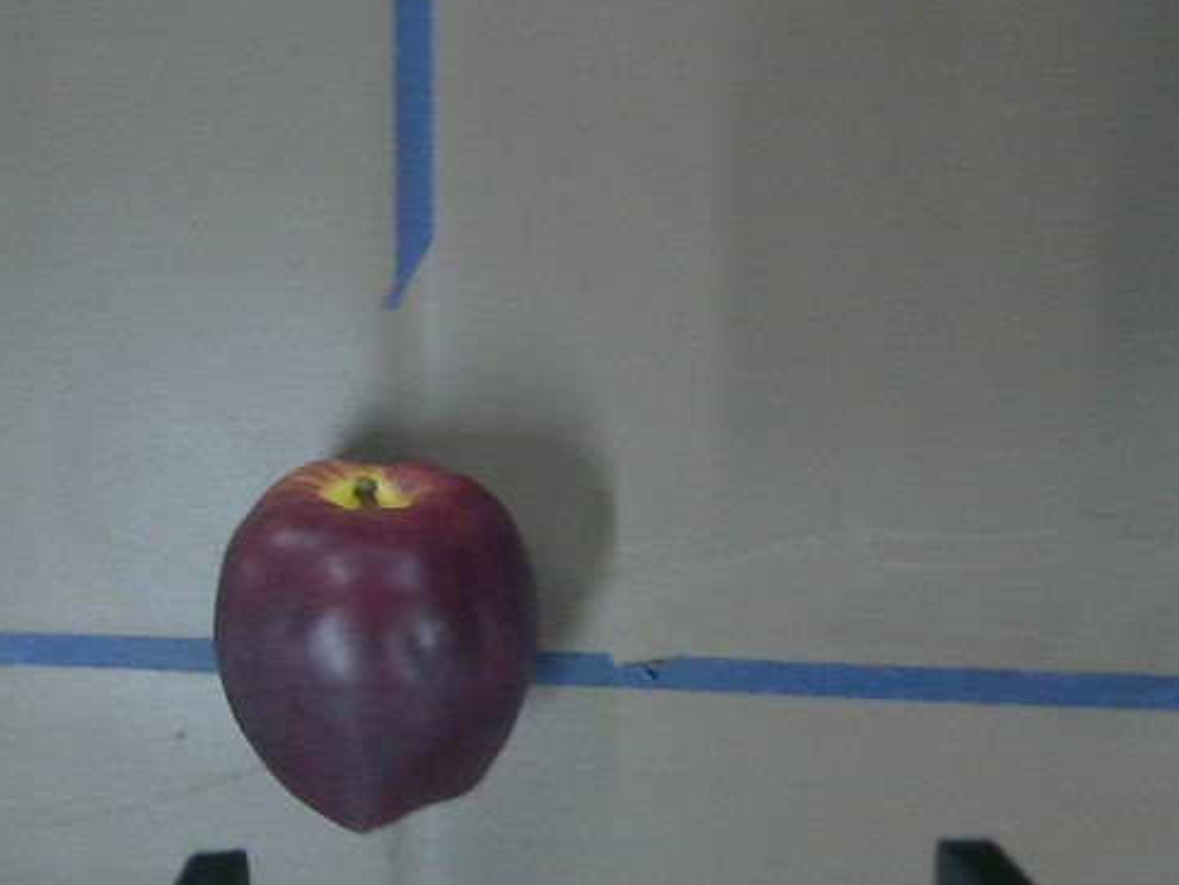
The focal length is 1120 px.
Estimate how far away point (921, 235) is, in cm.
28.3
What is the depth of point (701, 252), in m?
0.29
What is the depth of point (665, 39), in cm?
28.0
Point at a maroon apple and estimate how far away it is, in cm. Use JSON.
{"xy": [378, 586], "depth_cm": 25.1}
